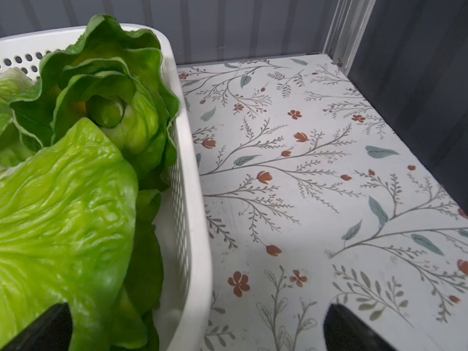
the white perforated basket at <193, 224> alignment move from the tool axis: left 4 mm, then up 5 mm
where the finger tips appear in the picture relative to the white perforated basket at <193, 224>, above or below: below
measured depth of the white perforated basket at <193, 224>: 135 mm
